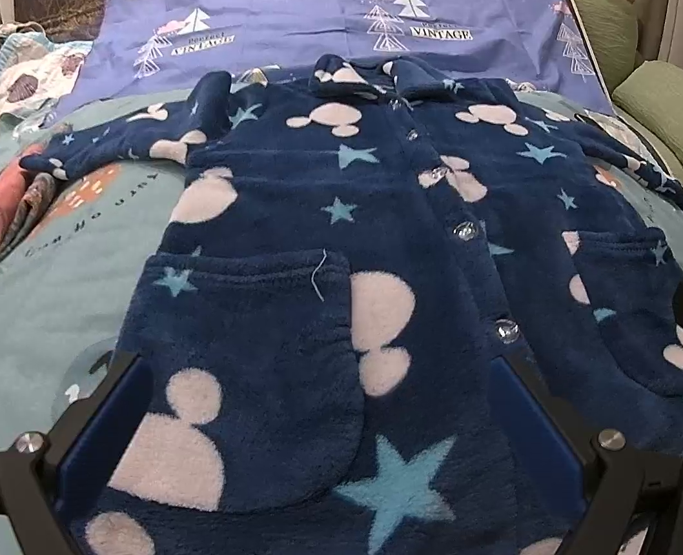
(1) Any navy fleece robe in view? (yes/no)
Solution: yes
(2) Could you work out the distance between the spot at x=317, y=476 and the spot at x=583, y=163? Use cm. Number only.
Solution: 40.0
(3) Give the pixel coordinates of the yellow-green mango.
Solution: no yellow-green mango visible
